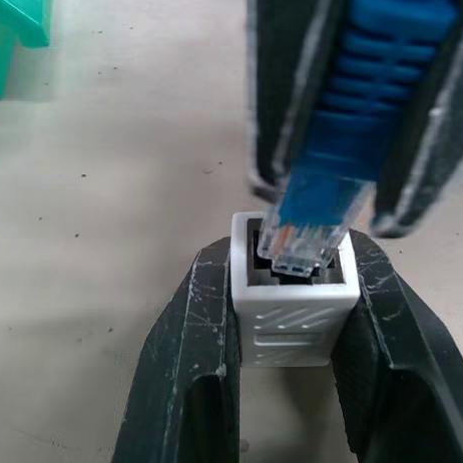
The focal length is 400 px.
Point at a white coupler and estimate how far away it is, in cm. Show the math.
Position in the image: (293, 303)
Endpoints: (228, 289), (360, 289)
Size in the image = 360 − 228 = 132 px
Actual size ≈ 2.3 cm
Depth = focal length × actual size ÷ size in the image = 400 × 2.3 ÷ 132 = 7.0 cm
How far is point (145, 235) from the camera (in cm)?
10.7
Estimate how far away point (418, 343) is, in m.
0.061
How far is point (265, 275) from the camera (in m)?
0.072
